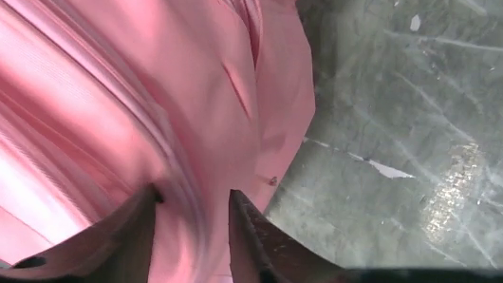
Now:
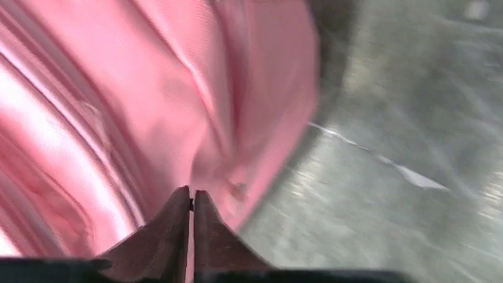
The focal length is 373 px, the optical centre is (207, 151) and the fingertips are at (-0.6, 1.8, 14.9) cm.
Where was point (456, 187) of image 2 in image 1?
[421, 174]
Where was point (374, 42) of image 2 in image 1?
[337, 55]
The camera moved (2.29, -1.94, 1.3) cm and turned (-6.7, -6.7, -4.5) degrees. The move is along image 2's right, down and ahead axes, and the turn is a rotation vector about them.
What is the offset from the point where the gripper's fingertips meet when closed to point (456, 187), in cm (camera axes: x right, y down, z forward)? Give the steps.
Same point in image 1: (421, 174)
Lens distortion: small
Without the rotation = (421, 174) rotated by (6.7, 6.7, 4.5) degrees = (482, 150)
Parallax in y = 150 - 187 = -37 px
Pixels from centre = 150 - 151 = -1 px
Depth = (focal length × move down - pixels from centre × move ahead) / parallax = (373 × (-1.94) - (-1) × 1.3) / (-37) = (-723.62 - (-1.3)) / (-37) = -722.32 / (-37) = 19.5 cm
Right of the camera ≈ 13.2 cm
Down from the camera ≈ 1.9 cm
From the fingertips = (right, down, depth) - fingertips = (13.2, 1.9, 19.5) - (-0.6, 1.8, 14.9) = (13.8, 0.1, 4.6) cm
Between the fingers? no
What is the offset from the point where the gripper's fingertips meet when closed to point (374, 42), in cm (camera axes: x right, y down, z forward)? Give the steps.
Same point in image 1: (337, 55)
Lens distortion: small
Without the rotation = (337, 55) rotated by (6.7, 6.7, 4.5) degrees = (404, 14)
Parallax in x = 404 - 374 = 30 px
Pixels from centre = 404 - 207 = 197 px
Depth = (focal length × move right - pixels from centre × move ahead) / parallax = (373 × 2.29 - 197 × 1.3) / 30 = (854.17 - 256.1) / 30 = 598.07 / 30 = 19.9 cm
Right of the camera = (x - centre x) × depth / focal length = (374 - 207) × 19.9 / 373 = 8.9 cm
Down from the camera = (y - centre y) × depth / focal length = (42 - 151) × 19.9 / 373 = -5.8 cm
From the fingertips = (right, down, depth) - fingertips = (8.9, -5.8, 19.9) - (-0.6, 1.8, 14.9) = (9.5, -7.6, 5.0) cm
Between the fingers? no
